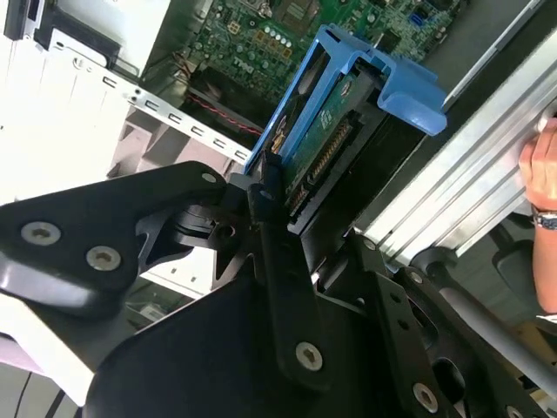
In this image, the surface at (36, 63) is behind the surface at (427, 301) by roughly 13.3 inches.
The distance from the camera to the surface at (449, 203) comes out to 21.6 inches.
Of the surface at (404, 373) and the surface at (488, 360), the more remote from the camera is the surface at (488, 360).
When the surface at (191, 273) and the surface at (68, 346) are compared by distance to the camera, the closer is the surface at (68, 346).
